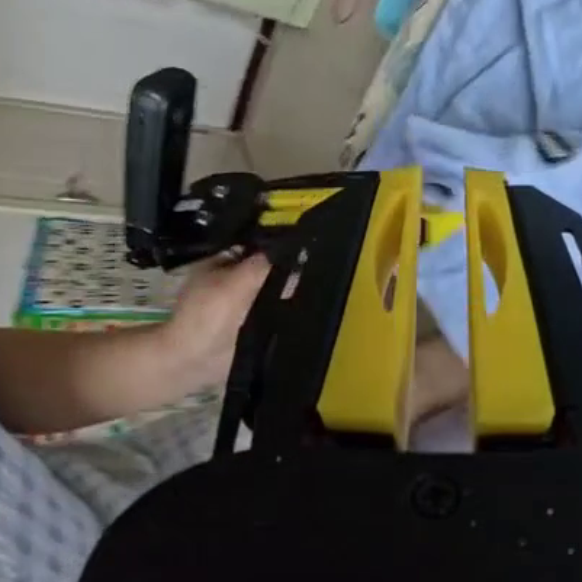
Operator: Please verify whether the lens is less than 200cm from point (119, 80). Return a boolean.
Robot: false
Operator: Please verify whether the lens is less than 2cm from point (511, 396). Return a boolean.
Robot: false
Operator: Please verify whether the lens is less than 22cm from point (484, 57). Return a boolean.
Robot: false
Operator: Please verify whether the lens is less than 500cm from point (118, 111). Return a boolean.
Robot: true
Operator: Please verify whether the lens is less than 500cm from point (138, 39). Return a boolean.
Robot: true
